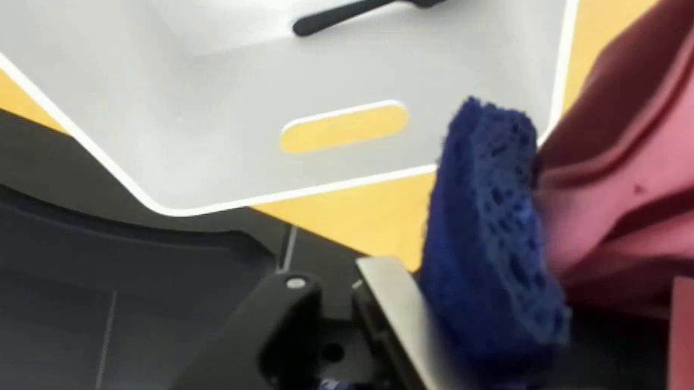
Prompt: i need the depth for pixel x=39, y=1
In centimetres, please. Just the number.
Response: 32.3

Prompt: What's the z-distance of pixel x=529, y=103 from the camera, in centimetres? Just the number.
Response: 39.1

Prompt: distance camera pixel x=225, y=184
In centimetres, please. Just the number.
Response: 43.3

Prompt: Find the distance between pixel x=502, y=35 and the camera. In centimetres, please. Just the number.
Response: 42.7

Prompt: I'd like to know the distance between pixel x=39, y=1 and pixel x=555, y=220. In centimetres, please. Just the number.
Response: 32.3

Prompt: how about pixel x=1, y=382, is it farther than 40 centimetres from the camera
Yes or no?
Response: yes

